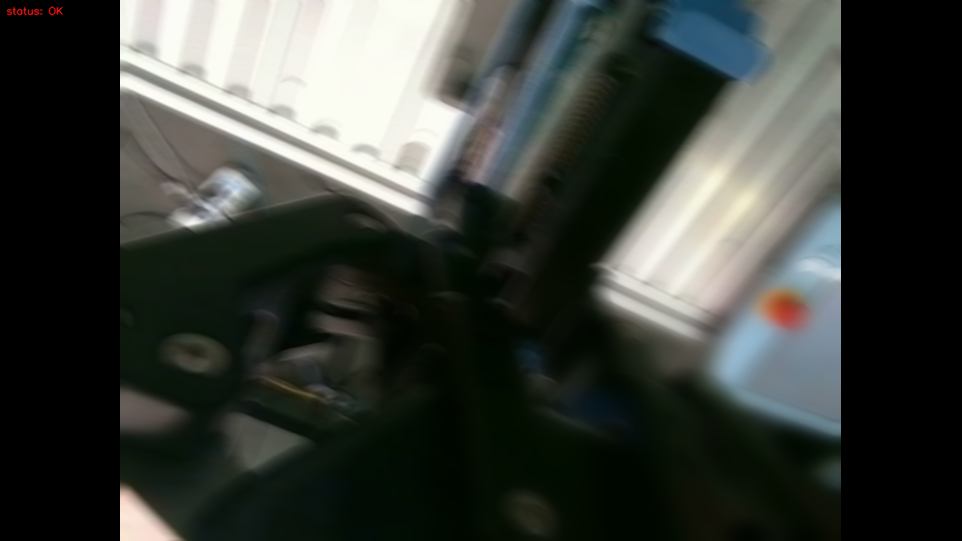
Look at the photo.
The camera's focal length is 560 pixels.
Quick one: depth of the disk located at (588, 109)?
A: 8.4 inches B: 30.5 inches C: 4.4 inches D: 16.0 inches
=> C
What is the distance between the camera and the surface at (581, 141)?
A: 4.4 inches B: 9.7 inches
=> A
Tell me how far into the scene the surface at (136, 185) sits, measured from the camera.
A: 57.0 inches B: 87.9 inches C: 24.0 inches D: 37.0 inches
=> A
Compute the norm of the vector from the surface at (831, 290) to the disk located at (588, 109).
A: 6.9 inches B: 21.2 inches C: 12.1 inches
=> B
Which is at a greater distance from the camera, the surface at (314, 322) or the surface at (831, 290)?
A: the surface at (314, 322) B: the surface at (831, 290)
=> B
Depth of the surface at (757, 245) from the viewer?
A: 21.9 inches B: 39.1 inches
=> A
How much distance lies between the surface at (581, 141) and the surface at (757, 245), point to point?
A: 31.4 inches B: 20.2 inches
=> B
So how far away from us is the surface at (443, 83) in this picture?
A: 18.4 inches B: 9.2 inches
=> A
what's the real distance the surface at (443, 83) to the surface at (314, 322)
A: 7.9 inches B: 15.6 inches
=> B
